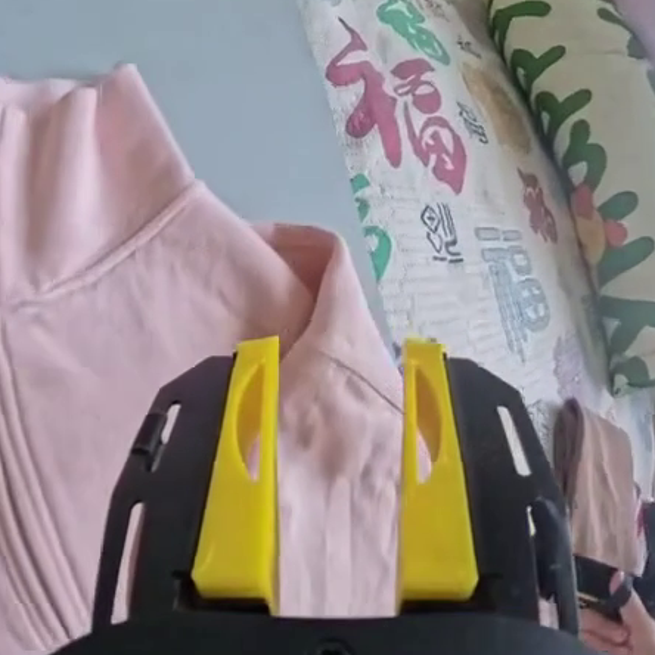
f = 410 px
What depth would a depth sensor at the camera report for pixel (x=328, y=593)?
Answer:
24 centimeters.
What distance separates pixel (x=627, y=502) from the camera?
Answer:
60 centimeters.
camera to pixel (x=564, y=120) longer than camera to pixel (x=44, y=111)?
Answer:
Yes.
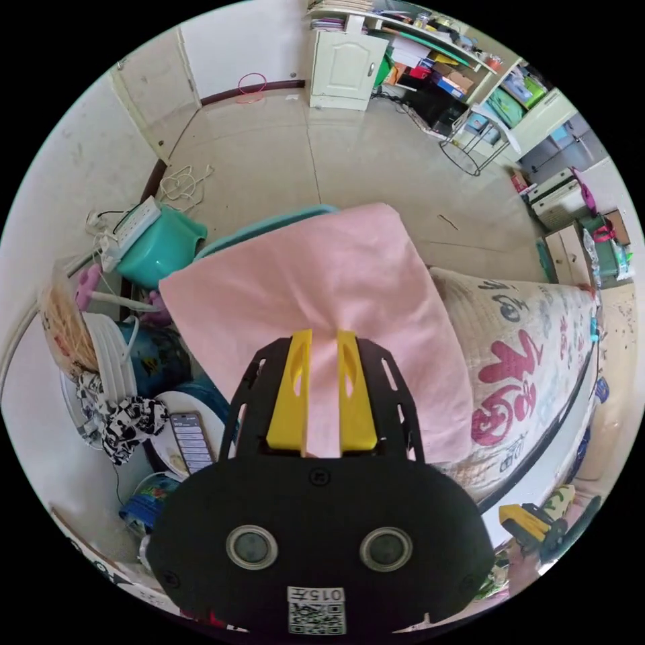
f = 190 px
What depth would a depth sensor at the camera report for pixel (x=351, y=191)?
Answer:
92 centimeters.
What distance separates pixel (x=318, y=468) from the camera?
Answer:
5 centimeters.
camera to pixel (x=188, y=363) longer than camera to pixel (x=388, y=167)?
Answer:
No.
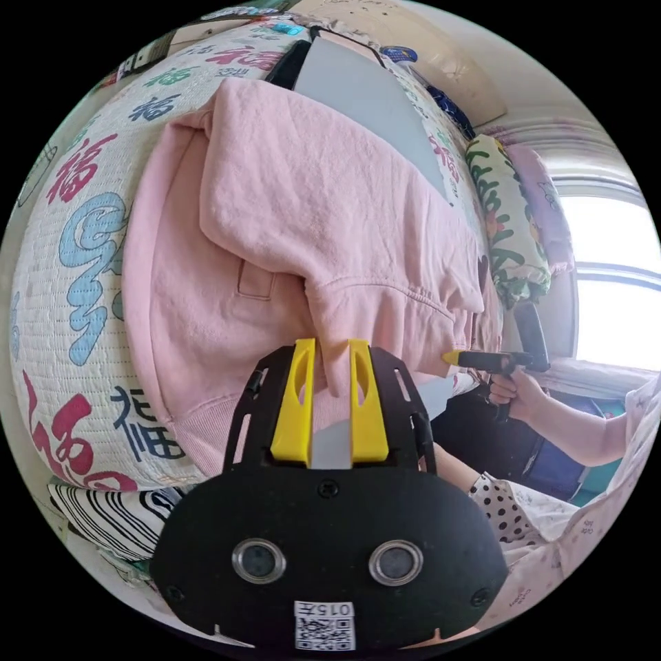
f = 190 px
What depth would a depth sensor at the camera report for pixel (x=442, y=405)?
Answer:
44 centimeters.
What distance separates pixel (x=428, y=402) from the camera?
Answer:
38 centimeters.
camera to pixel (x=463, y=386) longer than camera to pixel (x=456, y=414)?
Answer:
No.
